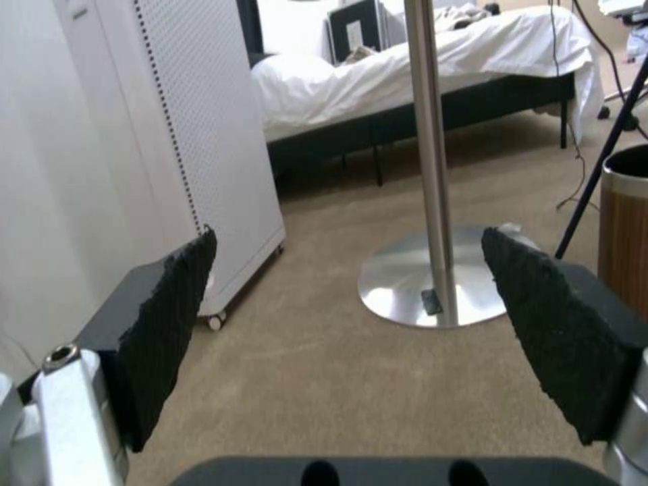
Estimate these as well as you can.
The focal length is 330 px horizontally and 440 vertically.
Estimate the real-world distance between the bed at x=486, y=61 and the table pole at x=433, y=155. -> Around 3.6 ft, point to point.
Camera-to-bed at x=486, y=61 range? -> 5.6 ft, roughly.
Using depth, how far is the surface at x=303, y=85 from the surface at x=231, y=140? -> About 3.1 ft.
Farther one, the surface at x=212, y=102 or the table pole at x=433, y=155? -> The more distant is the surface at x=212, y=102.
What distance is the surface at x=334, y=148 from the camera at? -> Looks like 6.9 ft.
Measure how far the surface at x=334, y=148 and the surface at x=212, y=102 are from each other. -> Around 3.5 ft, point to point.
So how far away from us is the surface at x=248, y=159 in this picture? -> I'd say 4.3 ft.
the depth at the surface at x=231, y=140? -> The depth is 4.0 ft.
